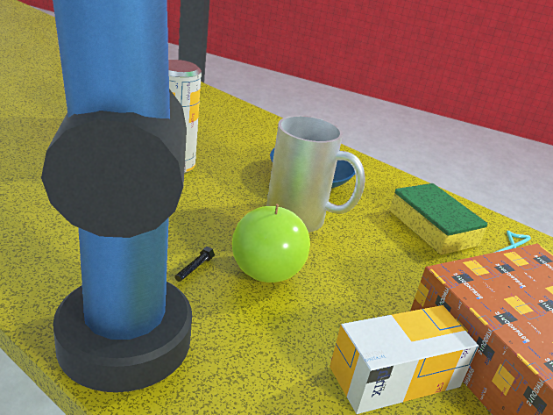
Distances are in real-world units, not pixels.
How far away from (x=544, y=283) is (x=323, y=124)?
0.282 m

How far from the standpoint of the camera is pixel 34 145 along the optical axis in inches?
27.74

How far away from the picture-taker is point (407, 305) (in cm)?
52.8

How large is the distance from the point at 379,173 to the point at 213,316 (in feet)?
1.269

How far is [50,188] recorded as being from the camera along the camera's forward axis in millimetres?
313

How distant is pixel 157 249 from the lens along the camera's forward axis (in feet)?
1.228

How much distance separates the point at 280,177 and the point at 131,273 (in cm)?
25.5

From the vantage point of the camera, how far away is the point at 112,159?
12.10 inches

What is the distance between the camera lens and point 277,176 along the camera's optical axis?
593mm

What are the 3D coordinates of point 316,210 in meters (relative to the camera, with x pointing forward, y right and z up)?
(0.604, 0.045, -0.003)

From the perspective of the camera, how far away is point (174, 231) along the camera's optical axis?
58.4 centimetres

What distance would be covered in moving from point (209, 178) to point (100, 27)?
1.361ft

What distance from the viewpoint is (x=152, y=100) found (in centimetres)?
31.5

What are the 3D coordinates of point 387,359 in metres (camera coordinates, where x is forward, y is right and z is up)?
(0.395, 0.082, -0.112)

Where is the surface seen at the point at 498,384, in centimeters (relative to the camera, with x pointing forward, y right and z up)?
(41.6, 17.4, -13.9)

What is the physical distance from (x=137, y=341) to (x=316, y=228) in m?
0.278

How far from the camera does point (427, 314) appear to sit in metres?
0.444
